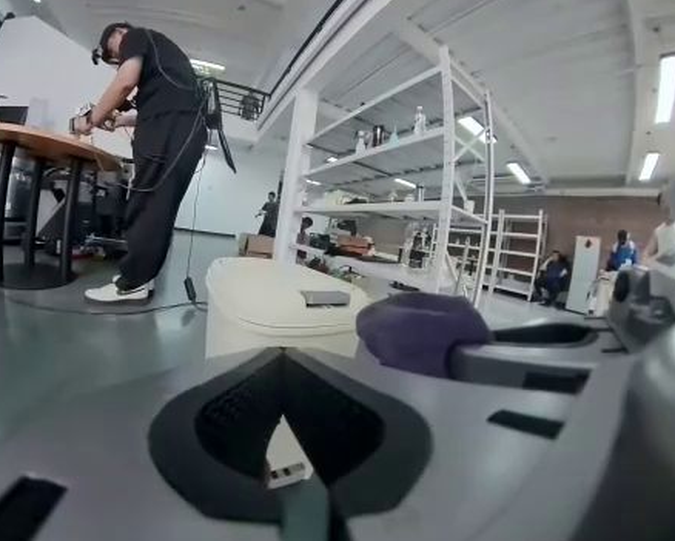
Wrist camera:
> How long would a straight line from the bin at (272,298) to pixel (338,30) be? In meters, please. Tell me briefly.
The distance separating the bin at (272,298) and pixel (338,30) is roughly 2.92 m.
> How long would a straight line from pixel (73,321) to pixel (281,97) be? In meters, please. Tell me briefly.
The distance separating pixel (73,321) and pixel (281,97) is roughly 3.96 m.
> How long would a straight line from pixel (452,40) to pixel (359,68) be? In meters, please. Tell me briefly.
The distance separating pixel (452,40) and pixel (359,68) is roughly 1.13 m.
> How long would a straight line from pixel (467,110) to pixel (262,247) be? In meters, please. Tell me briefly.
The distance separating pixel (467,110) and pixel (262,247) is roughly 2.61 m.
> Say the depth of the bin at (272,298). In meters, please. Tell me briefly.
Measured from the camera, the bin at (272,298) is 0.26 m away.
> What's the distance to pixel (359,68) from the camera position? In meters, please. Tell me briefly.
Measured from the camera, pixel (359,68) is 2.28 m away.
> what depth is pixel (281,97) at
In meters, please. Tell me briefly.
Pixel (281,97) sits 3.07 m from the camera.
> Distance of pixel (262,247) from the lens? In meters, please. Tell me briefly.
Pixel (262,247) sits 2.89 m from the camera.
